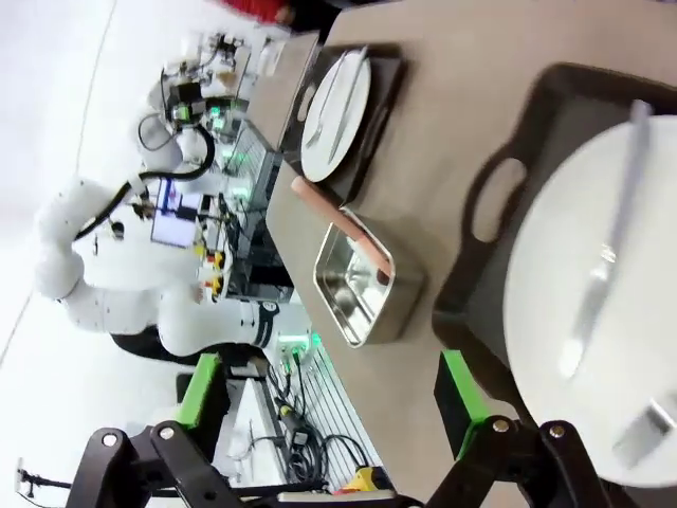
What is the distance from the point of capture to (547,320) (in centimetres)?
27.0

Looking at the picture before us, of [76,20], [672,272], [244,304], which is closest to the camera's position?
[672,272]

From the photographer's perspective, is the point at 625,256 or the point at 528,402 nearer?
the point at 625,256

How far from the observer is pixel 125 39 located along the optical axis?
3166 mm

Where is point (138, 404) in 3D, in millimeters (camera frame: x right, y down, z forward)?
(-2019, 1449, 3239)

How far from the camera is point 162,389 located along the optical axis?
3453mm

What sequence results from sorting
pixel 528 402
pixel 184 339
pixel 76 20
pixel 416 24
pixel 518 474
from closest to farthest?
pixel 518 474 < pixel 528 402 < pixel 416 24 < pixel 184 339 < pixel 76 20

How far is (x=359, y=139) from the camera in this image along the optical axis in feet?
2.061

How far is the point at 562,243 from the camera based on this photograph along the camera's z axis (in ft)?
0.874

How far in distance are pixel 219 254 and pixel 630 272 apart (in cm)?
216.6

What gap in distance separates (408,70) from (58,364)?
4.161m

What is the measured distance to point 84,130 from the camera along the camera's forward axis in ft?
11.634

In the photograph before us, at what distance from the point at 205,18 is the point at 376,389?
420.5 cm

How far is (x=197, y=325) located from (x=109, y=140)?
4.044 meters

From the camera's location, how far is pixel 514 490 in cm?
27.5

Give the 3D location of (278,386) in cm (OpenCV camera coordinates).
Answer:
(-18.5, 37.9, 108.1)

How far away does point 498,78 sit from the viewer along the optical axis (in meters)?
0.369

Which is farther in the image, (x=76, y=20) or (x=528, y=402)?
(x=76, y=20)

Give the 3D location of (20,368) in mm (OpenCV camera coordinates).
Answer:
(-3291, 1127, 2808)

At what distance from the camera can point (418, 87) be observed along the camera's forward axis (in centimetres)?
50.3

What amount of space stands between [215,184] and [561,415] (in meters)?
1.965

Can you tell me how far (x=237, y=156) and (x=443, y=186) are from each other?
2.318 metres

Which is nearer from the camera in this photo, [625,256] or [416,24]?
[625,256]
